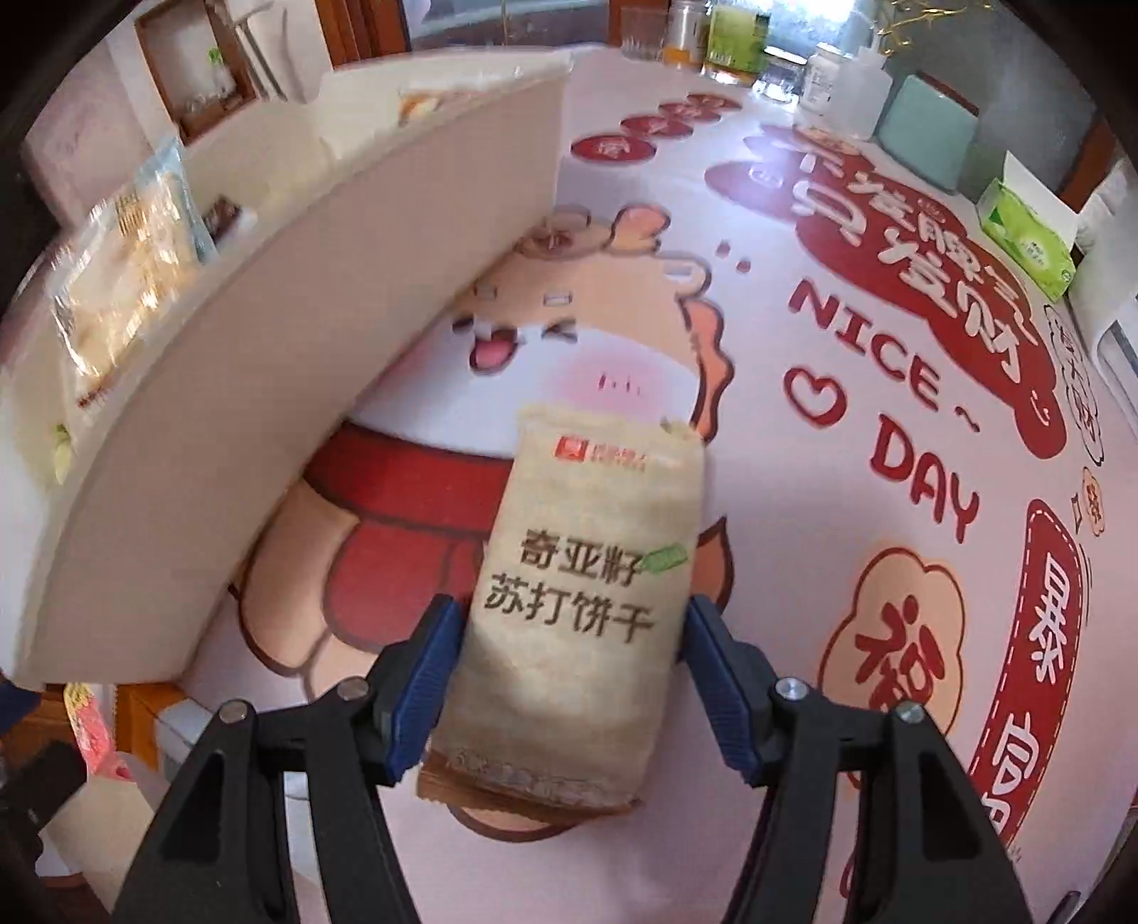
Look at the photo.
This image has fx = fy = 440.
the beige soda-cracker packet located at <551, 720> - width:
56 mm
measured distance the small red label located at <570, 447> to the white plastic storage bin located at <377, 216>:
93 mm
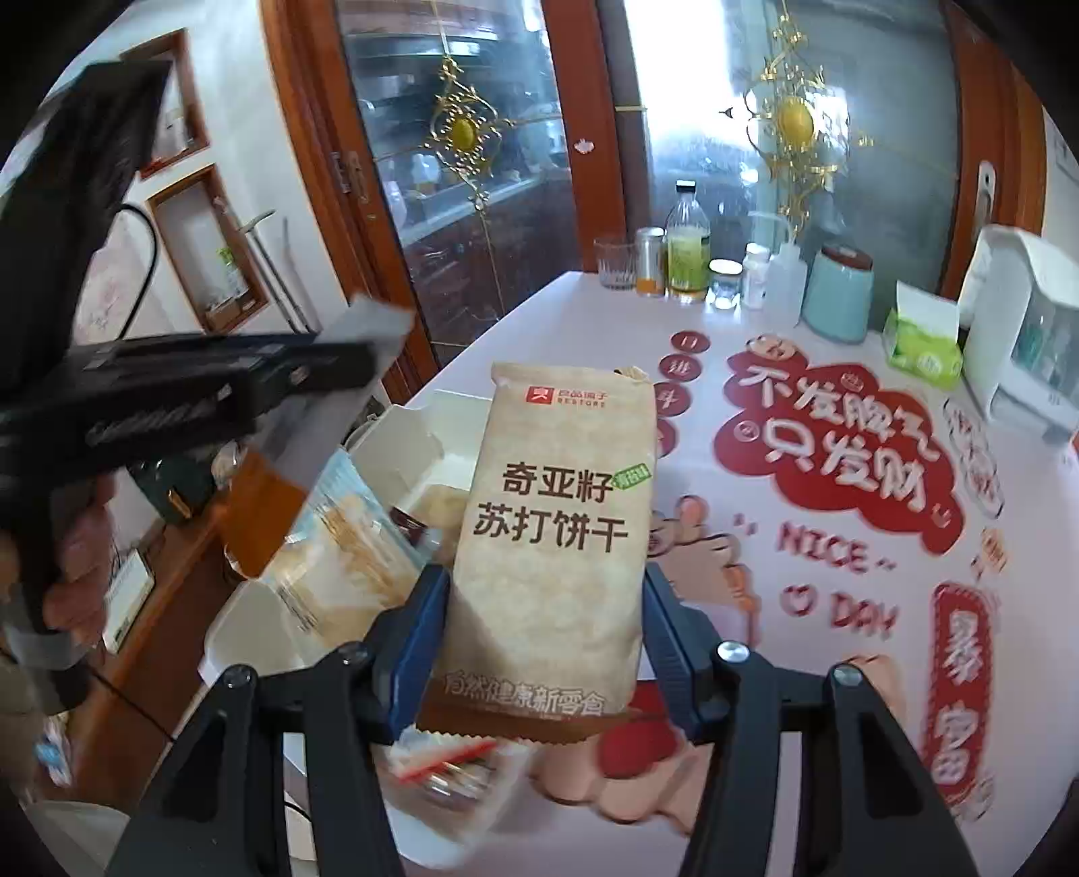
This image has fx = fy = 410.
the beige cracker packet located at <541, 647> - width:
53 mm
